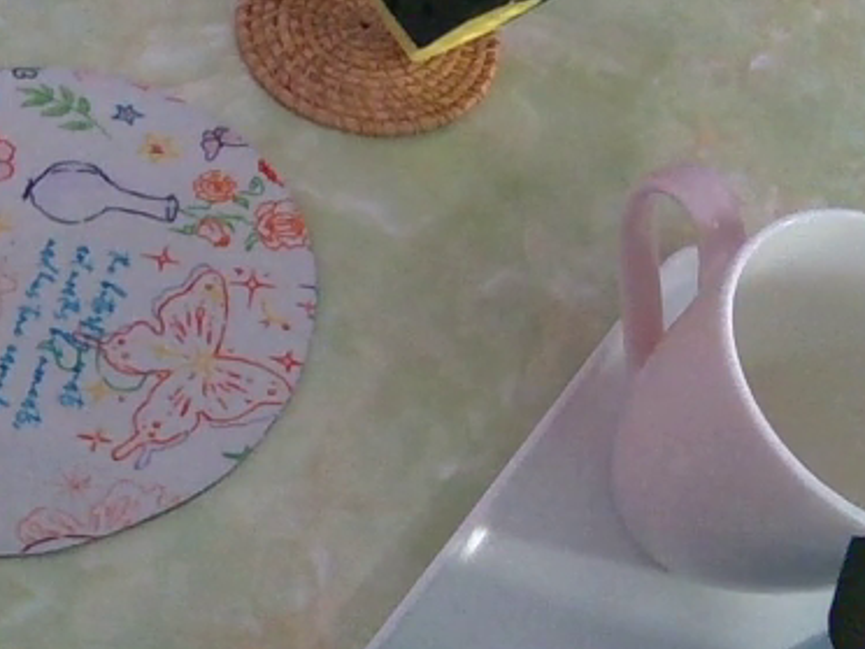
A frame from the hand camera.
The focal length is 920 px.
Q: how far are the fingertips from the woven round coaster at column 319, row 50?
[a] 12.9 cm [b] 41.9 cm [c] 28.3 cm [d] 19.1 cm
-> c
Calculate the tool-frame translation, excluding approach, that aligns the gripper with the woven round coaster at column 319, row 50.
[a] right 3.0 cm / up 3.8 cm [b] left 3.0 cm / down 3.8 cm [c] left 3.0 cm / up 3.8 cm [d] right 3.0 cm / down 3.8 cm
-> b
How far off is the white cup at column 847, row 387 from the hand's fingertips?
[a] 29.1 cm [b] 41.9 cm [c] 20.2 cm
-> c
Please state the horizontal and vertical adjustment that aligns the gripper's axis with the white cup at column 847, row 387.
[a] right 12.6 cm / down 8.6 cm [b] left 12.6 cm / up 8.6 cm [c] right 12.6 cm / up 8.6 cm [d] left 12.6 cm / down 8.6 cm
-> a
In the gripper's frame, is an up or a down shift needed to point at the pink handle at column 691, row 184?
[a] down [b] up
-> a
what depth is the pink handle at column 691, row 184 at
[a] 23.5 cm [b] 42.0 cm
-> a
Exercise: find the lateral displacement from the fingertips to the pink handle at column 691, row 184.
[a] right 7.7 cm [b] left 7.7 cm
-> a
